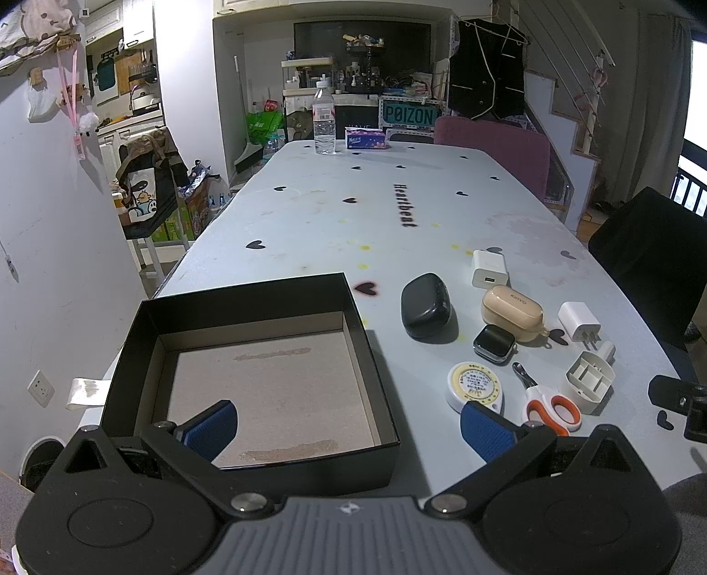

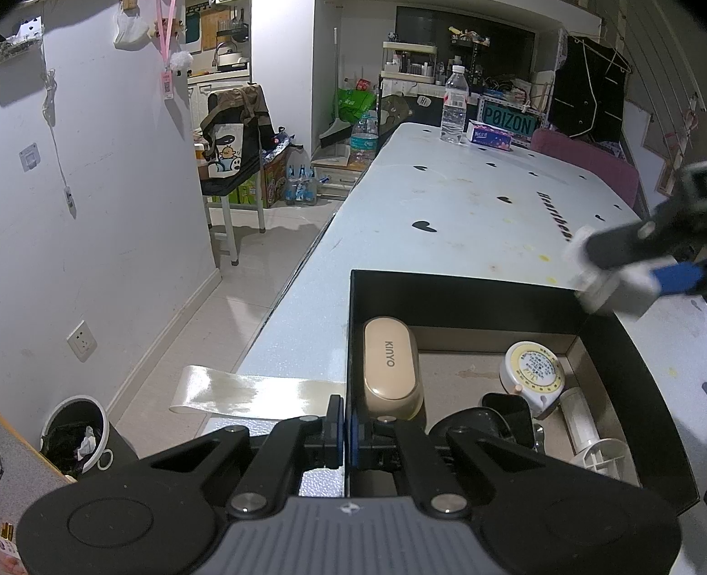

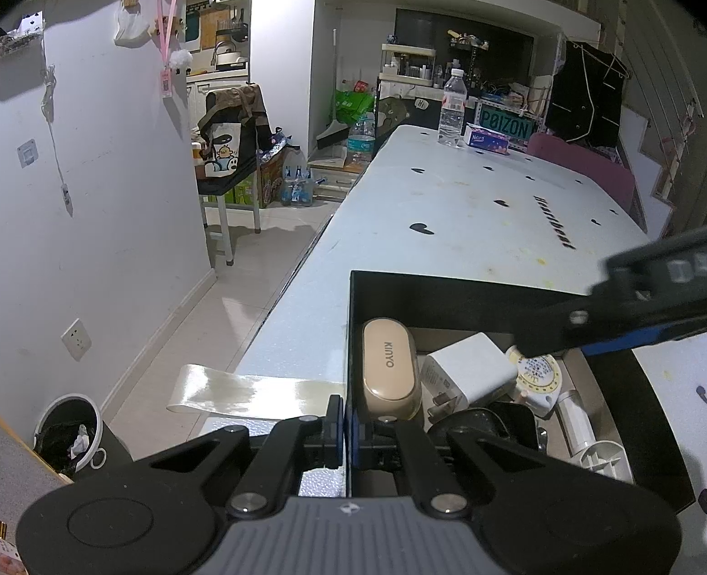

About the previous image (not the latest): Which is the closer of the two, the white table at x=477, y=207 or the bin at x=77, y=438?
white table
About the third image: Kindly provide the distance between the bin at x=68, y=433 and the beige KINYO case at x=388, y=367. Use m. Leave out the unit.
0.944
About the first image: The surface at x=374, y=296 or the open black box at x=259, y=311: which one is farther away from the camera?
surface at x=374, y=296
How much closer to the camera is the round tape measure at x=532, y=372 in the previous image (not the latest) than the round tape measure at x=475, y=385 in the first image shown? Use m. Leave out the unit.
0.054
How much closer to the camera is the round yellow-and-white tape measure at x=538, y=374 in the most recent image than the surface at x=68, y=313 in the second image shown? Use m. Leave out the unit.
0.457
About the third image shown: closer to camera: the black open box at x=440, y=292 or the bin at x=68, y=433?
black open box
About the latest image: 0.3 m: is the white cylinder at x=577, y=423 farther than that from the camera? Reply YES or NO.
NO
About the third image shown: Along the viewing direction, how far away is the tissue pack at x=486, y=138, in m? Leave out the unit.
0.852
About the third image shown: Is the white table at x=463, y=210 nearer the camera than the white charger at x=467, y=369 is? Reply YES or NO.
NO
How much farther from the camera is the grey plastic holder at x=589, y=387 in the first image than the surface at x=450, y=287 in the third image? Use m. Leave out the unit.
0.051
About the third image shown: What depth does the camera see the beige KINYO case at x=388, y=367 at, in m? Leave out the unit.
0.184
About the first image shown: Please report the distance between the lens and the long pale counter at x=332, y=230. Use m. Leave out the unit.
0.533
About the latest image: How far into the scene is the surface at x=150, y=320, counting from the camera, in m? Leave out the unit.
1.053
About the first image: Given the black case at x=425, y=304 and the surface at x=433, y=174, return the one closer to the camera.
black case at x=425, y=304
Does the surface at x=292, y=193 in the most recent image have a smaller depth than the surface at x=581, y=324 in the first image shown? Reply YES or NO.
NO
